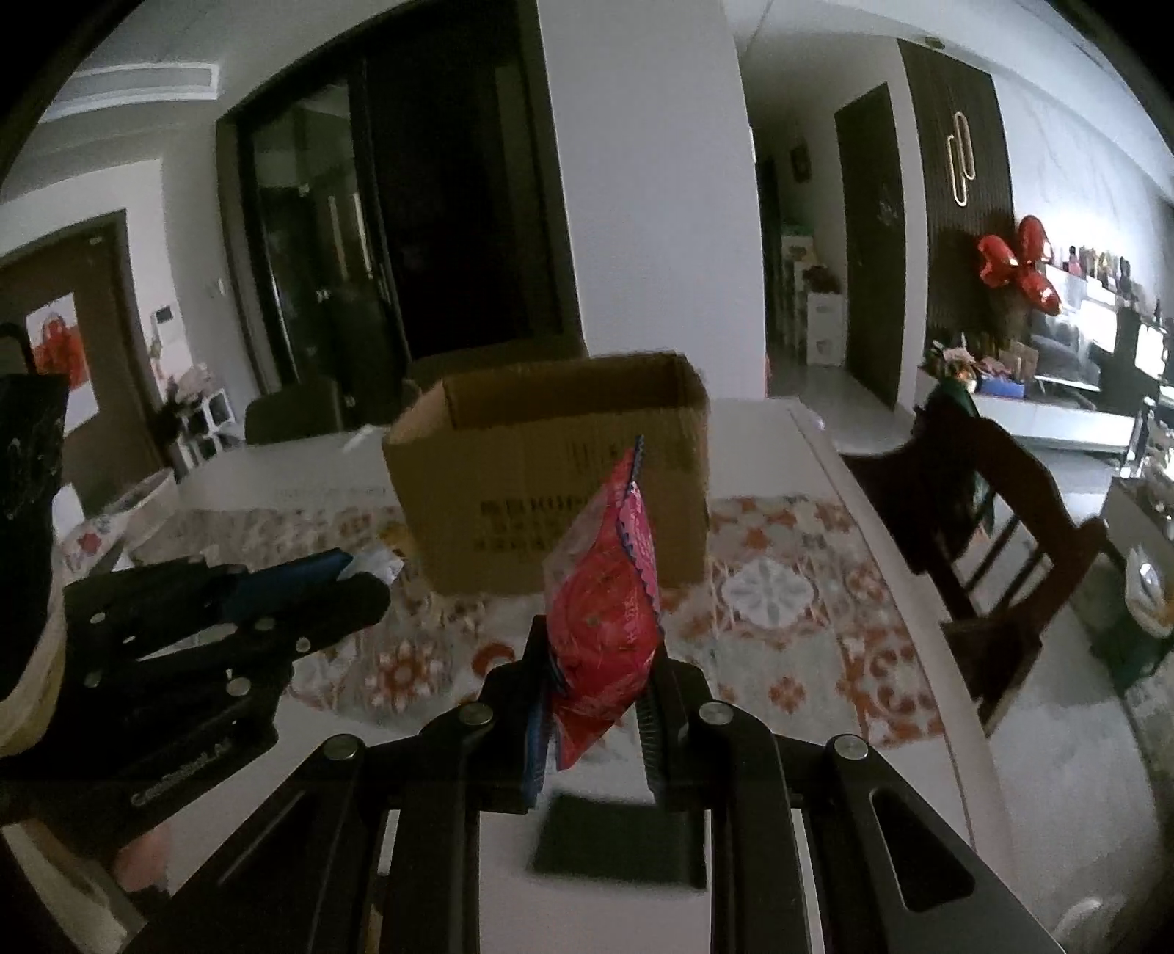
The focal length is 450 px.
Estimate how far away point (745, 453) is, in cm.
52.3
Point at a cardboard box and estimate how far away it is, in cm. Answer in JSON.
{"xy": [495, 459], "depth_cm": 29.4}
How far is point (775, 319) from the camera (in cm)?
347.4
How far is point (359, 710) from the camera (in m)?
0.27
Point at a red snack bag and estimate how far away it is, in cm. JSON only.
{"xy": [601, 571], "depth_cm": 9.0}
